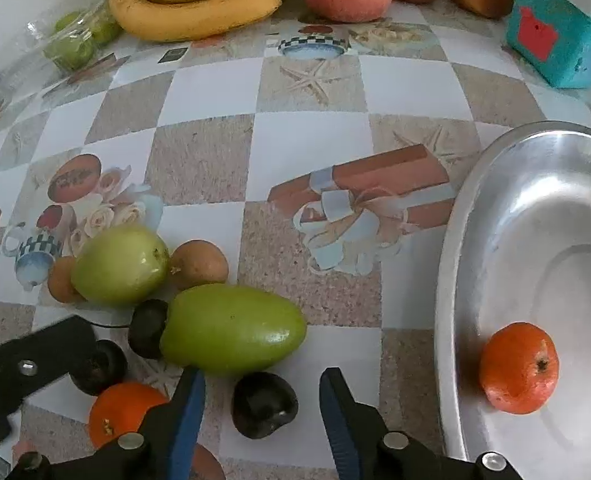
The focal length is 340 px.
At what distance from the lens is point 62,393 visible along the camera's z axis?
139 mm

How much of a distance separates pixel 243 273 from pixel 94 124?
0.590 feet

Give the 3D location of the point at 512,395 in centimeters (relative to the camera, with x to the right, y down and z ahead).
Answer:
(8.4, 5.4, 10.0)

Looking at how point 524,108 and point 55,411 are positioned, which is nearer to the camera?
point 55,411

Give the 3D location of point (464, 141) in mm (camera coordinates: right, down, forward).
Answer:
(98, -59, 175)

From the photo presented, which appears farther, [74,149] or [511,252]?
[74,149]

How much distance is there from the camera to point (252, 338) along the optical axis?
0.382ft

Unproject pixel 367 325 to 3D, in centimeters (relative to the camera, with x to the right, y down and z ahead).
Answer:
(3.2, 3.6, 14.1)

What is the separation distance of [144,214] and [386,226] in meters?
0.129

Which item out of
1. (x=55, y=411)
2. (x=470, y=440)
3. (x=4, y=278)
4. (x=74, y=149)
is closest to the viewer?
(x=470, y=440)

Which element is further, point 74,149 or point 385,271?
point 74,149

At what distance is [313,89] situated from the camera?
20.1 cm

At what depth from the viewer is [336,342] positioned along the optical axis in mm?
140

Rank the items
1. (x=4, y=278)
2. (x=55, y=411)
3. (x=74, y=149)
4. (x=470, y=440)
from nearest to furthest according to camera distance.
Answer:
(x=470, y=440) < (x=55, y=411) < (x=4, y=278) < (x=74, y=149)

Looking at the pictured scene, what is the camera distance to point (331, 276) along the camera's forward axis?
0.152 m

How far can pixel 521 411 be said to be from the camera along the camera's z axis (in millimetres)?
100

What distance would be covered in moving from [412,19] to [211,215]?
242mm

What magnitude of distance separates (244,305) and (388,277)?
67 millimetres

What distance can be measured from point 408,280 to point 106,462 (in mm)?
134

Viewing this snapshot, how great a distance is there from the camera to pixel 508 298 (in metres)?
0.136

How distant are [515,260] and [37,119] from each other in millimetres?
390

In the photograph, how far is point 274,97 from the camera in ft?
0.660

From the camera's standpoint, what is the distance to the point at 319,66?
0.692 feet
